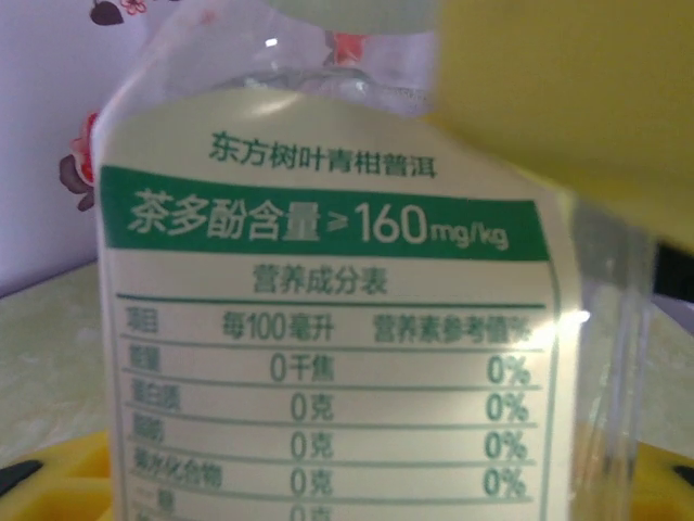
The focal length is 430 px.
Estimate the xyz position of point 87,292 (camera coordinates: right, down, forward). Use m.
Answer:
(-0.290, 0.036, 0.471)

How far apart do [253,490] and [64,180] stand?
0.48 metres

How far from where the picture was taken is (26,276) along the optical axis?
469 millimetres

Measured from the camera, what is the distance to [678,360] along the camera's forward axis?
563 mm

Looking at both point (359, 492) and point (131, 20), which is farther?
point (131, 20)

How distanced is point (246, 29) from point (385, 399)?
20.8cm

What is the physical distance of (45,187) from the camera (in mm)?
420

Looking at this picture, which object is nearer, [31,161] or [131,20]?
[131,20]

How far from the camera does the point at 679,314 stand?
0.65 m

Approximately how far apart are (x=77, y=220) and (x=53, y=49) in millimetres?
185

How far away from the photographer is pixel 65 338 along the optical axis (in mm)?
436

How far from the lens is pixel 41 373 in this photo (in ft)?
1.35

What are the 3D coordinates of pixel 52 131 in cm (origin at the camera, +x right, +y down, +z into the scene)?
(-27.2, -11.9, 39.0)

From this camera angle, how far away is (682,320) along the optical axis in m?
0.64

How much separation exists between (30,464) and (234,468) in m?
0.04

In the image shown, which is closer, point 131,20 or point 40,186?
point 131,20

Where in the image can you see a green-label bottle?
(325,326)

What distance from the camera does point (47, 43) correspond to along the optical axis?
343 millimetres
